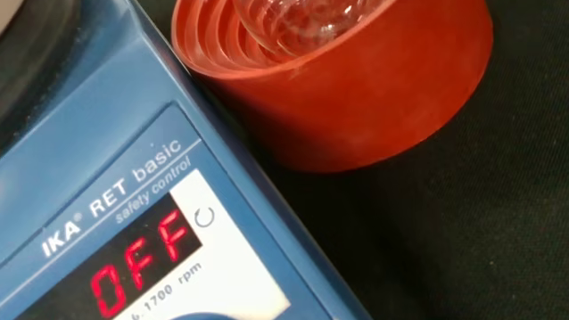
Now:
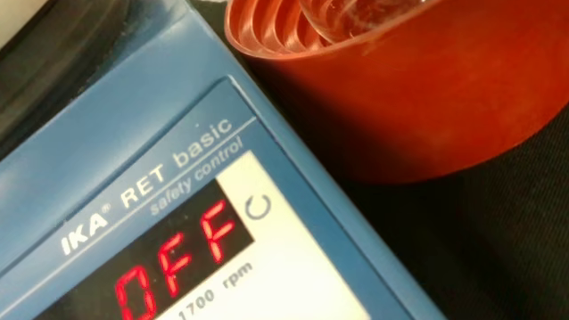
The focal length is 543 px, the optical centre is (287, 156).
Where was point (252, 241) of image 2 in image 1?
[201, 245]
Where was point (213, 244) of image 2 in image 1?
[169, 246]
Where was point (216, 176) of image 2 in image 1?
[169, 190]
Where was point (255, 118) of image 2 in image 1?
[200, 140]
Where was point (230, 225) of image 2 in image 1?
[182, 231]
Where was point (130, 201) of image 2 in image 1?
[98, 210]
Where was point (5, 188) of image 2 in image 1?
out of view
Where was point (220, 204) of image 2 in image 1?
[174, 214]
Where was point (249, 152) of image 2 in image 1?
[196, 170]
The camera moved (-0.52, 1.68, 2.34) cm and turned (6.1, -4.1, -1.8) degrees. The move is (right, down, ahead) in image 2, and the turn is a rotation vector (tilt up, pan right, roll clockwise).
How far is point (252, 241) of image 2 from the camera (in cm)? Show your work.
Match in image 1: (201, 245)
Lens distortion: small
Without the rotation = (201, 245) rotated by (-6.1, 4.1, 1.8) degrees = (235, 302)
Parallax in y = 302 - 241 = 61 px
Pixels from centre = 302 - 156 = 146 px
Depth = (focal length · move down - pixels from centre · move ahead) / parallax = (543 · 1.68 - 146 · 2.34) / 61 = (912.24 - 341.64) / 61 = 570.6 / 61 = 9.4 cm
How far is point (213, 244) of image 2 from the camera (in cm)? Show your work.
Match in image 1: (169, 246)
Lens distortion: small
Without the rotation = (169, 246) rotated by (-6.1, 4.1, 1.8) degrees = (203, 302)
Parallax in y = 302 - 244 = 58 px
Pixels from centre = 302 - 156 = 146 px
Depth = (focal length · move down - pixels from centre · move ahead) / parallax = (543 · 1.68 - 146 · 2.34) / 58 = (912.24 - 341.64) / 58 = 570.6 / 58 = 9.8 cm
